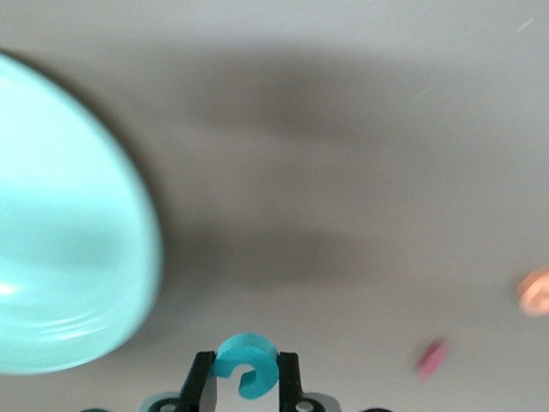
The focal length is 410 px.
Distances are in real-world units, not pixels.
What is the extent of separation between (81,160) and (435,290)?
21.9 cm

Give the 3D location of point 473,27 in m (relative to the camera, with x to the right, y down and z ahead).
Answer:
(0.091, -0.081, 0.187)

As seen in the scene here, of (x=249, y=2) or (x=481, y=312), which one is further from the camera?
(x=481, y=312)

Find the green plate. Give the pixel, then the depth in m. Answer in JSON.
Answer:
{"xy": [29, 229], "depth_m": 0.232}

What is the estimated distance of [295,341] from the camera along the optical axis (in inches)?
10.58

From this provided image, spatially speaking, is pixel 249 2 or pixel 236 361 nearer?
pixel 236 361

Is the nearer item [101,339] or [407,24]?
[407,24]

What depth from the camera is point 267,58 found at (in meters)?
0.194

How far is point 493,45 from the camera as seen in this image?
7.47 inches

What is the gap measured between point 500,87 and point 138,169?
7.42 inches

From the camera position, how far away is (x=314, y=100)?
20.2 centimetres

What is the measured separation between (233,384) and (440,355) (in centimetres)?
14.4

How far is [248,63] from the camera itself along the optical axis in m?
0.195

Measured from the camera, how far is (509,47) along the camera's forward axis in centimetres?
19.0

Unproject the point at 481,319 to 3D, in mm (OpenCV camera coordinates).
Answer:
(134, 74, 258)

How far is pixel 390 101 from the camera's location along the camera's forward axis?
7.93 inches

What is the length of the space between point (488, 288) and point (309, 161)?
0.457 ft

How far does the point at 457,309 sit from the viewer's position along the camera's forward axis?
0.254 meters
